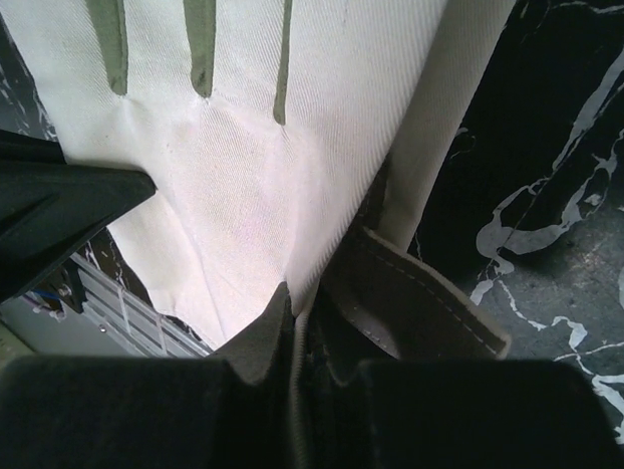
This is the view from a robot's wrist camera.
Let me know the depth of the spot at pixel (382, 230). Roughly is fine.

Approximately 5 in

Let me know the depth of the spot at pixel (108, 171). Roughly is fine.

Approximately 6 in

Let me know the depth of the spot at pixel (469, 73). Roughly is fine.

Approximately 4 in

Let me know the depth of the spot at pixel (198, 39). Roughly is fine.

Approximately 5 in

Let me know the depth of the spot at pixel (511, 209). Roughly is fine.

Approximately 5 in

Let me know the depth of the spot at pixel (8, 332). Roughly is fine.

Approximately 27 in

